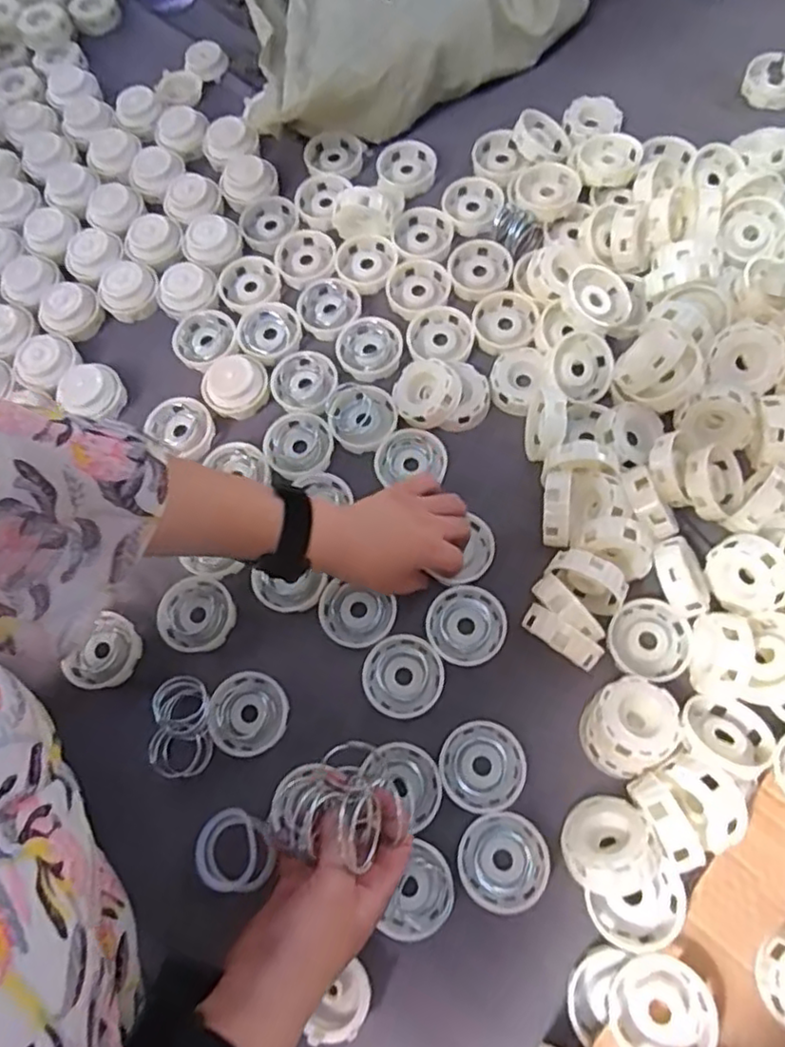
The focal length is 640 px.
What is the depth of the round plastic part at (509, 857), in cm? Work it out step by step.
Endpoints: (503, 811), (503, 916)
Real span ≈ 7.5 cm
Apparent span = 916 − 811 = 105 px
Depth = focal length × real span / apparent span = 640 × 7.5 / 105 = 45.7 cm
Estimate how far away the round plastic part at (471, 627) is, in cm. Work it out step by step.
Endpoints: (425, 627), (507, 627)
Real span ≈ 6.6 cm
Apparent span = 507 − 425 = 82 px
Depth = focal length × real span / apparent span = 640 × 6.6 / 82 = 51.5 cm
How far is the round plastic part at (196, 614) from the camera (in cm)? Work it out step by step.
Endpoints: (156, 616), (236, 615)
Real span ≈ 6.8 cm
Apparent span = √((236 − 156)² + (616 − 615)²) = 80 px
Depth = focal length × real span / apparent span = 640 × 6.8 / 80 = 54.4 cm
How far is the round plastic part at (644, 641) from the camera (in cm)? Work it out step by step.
Endpoints: (606, 641), (691, 641)
Real span ≈ 6.6 cm
Apparent span = 691 − 606 = 85 px
Depth = focal length × real span / apparent span = 640 × 6.6 / 85 = 49.7 cm
